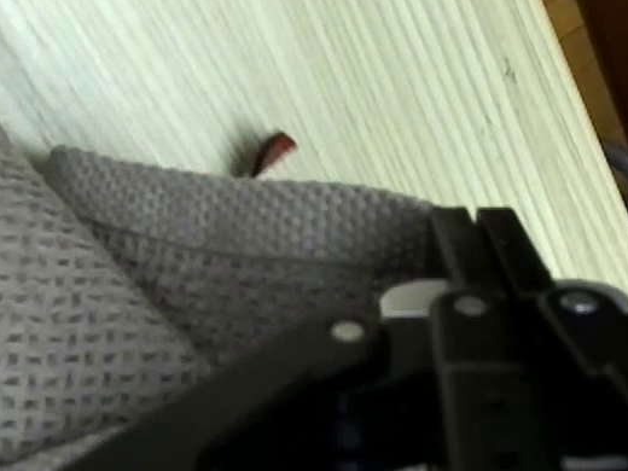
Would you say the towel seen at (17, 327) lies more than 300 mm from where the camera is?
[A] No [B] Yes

A

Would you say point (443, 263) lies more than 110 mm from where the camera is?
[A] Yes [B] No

A

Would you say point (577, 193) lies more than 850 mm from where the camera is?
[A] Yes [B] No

B

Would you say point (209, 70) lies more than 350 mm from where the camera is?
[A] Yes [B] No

B

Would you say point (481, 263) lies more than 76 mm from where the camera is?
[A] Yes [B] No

A

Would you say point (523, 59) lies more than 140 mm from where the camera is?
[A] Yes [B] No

A

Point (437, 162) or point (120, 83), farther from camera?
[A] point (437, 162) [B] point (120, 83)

A

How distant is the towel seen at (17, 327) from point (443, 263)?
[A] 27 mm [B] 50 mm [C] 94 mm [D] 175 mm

C

